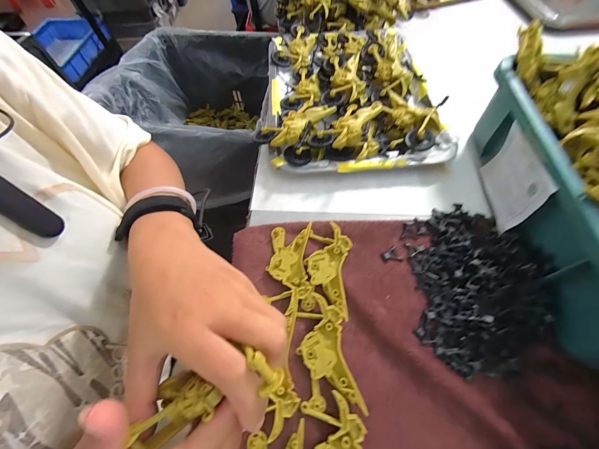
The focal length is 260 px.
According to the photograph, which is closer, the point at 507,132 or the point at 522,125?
the point at 522,125

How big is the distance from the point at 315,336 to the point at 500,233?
243mm

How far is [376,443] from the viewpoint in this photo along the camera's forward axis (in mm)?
217

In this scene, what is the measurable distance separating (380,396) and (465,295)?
0.421ft

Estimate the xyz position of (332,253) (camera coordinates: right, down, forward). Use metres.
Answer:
(0.038, 0.033, 0.298)

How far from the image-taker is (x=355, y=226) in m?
0.32

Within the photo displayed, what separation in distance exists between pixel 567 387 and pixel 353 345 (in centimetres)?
18.7

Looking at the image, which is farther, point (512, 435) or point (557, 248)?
point (557, 248)

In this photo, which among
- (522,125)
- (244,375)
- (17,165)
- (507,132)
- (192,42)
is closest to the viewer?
(244,375)

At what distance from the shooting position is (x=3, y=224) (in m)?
0.17

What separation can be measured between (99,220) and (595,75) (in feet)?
1.66

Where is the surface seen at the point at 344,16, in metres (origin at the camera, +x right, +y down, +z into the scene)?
(0.095, -0.440, 0.551)

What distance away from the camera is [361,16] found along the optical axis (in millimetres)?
533

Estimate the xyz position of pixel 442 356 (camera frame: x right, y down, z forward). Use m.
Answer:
(0.134, 0.124, 0.245)

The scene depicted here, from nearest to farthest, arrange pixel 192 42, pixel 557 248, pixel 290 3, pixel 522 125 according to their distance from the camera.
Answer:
pixel 557 248 < pixel 522 125 < pixel 290 3 < pixel 192 42

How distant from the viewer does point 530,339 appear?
0.812 ft

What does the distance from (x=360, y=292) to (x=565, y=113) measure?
290 mm

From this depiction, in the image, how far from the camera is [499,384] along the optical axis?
23.3 cm

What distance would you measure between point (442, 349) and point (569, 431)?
10.8cm

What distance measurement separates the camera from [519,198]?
0.28m

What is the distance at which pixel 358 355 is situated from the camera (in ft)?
0.83

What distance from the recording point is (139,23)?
1874mm

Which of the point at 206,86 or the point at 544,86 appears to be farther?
the point at 206,86
